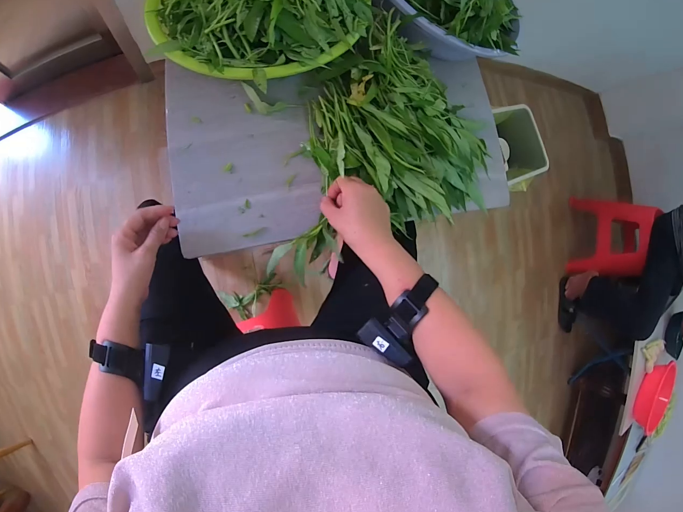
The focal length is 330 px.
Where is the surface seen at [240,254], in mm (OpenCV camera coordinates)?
(-274, -5, 872)

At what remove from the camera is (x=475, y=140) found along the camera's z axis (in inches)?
18.19

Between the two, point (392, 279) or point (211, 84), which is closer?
point (392, 279)

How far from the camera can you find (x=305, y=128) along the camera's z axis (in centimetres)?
46.2

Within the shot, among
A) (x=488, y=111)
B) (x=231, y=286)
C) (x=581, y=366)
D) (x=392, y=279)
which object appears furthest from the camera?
(x=581, y=366)

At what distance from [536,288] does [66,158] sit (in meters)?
1.815

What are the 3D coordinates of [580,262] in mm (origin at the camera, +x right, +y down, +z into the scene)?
(1121, 20, 1265)

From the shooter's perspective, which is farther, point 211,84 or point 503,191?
point 503,191

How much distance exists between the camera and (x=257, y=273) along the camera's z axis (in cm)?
90.0

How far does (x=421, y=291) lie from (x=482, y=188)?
0.297 metres

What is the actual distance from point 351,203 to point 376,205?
34mm

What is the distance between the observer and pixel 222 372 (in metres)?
0.268

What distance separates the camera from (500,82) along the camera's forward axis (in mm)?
1153

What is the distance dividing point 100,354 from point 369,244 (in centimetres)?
33.1

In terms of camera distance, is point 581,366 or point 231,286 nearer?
point 231,286

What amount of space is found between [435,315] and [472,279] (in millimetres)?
894

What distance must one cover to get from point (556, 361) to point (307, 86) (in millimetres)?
1641

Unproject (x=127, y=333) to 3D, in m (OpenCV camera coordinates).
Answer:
(-0.233, 0.083, 0.300)

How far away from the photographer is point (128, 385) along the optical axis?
281mm

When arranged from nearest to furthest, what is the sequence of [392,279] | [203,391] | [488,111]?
[203,391]
[392,279]
[488,111]

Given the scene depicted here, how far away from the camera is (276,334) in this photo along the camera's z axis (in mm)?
466

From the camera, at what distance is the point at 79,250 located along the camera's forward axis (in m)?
0.732

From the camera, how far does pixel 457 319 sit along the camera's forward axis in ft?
1.089
